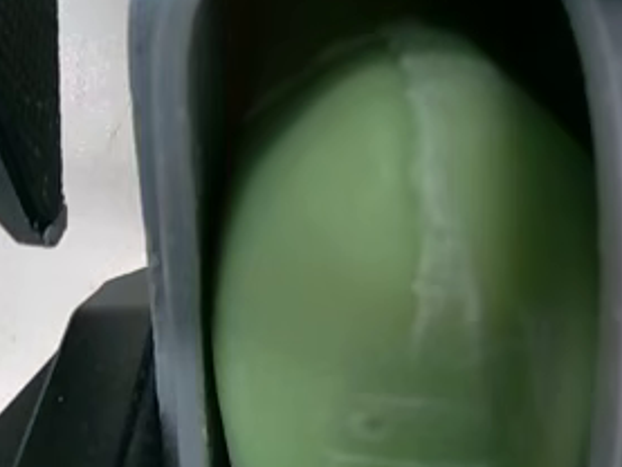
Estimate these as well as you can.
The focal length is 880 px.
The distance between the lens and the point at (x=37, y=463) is 6.1 centimeters.
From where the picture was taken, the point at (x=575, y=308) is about 5.4 centimeters away.
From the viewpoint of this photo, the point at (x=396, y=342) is 5.3 centimeters away.
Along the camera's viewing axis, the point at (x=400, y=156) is 5.3 centimeters out.
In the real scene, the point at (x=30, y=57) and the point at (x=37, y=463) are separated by 3.1 centimeters, point to point.
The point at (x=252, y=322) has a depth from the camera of 5.8 centimeters.
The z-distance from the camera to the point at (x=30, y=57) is 6.7 centimeters.
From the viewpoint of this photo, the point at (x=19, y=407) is 6.5 centimeters away.
